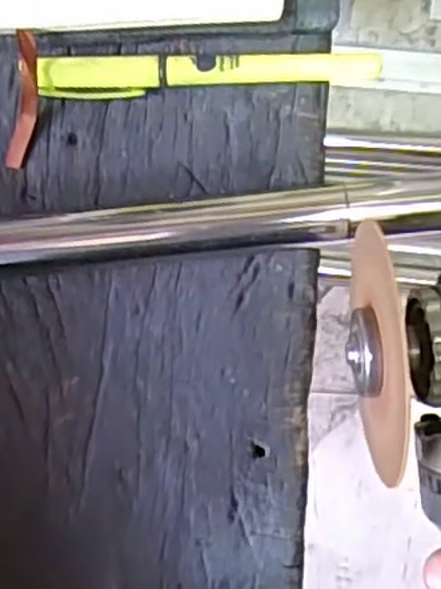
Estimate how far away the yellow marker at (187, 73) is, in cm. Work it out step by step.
Opposite edges: (36, 77), (381, 75)
Actual size across the line of sight ≈ 13.6 cm
Size in the image = √((381 - 36)² + (77 - 75)²) = 345 px
Focal length ≈ 810 px
Distance from the camera = focal length × actual size / size in the image = 810 × 13.6 / 345 = 31.9 cm
